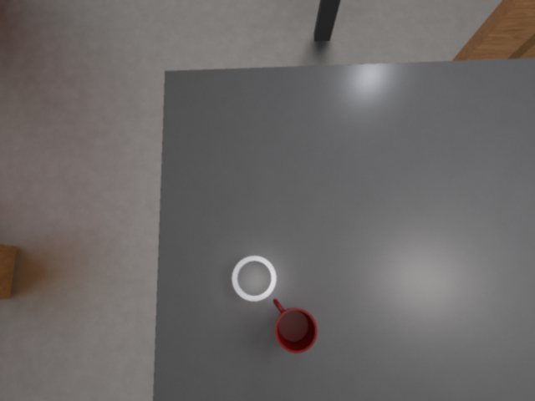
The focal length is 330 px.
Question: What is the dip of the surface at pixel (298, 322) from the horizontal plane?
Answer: 0 deg.

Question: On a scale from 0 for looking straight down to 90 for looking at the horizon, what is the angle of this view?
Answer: 14 deg.

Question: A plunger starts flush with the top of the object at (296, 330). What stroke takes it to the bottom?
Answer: 0.08 m.

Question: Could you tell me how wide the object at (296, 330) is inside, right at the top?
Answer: 0.08 m.

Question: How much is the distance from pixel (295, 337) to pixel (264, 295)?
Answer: 0.11 m.

